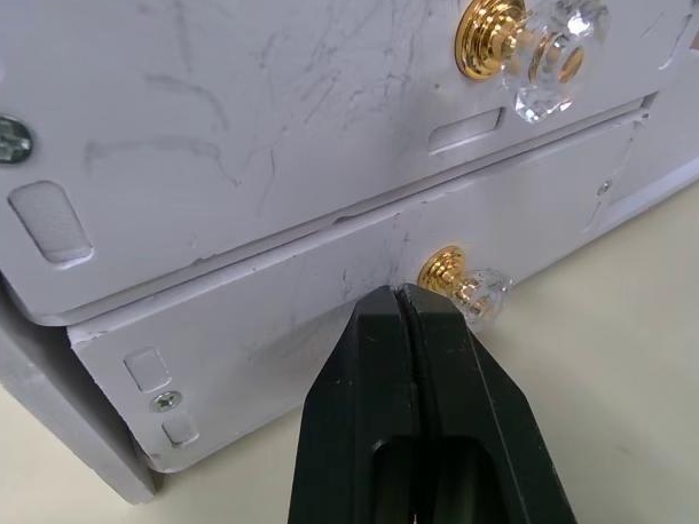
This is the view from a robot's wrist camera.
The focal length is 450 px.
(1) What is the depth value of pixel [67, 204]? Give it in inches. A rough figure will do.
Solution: 2 in
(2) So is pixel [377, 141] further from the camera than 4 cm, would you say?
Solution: Yes
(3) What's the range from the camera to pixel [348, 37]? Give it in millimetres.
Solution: 63 mm
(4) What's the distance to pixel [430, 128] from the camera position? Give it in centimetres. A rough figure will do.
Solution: 8 cm
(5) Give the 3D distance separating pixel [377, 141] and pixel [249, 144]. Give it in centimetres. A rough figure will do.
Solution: 2 cm
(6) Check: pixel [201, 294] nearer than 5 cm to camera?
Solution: No
